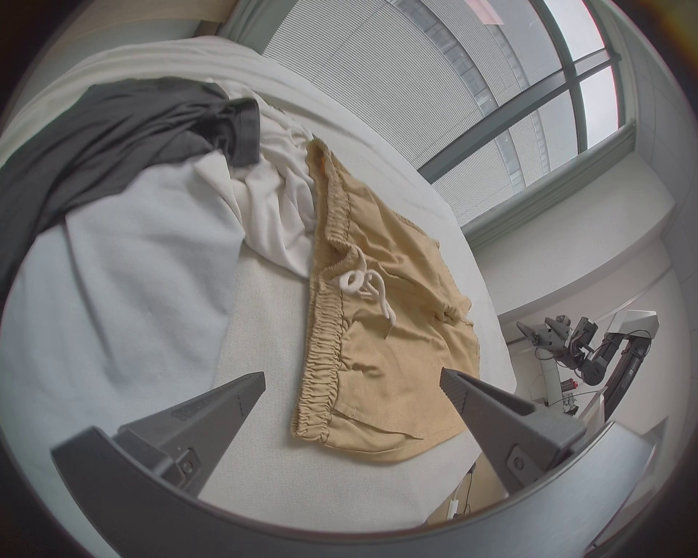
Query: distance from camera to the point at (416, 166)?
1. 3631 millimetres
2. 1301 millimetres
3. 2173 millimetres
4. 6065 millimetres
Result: 2
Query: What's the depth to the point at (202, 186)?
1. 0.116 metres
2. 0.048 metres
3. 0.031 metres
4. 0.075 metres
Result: 1
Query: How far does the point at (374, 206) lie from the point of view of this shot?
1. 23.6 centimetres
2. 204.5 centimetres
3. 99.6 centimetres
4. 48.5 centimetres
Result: 1
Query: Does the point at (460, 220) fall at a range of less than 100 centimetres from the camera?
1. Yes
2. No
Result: 2
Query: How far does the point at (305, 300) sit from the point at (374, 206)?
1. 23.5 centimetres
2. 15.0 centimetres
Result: 2
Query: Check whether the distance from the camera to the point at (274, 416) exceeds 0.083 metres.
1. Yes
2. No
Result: 1
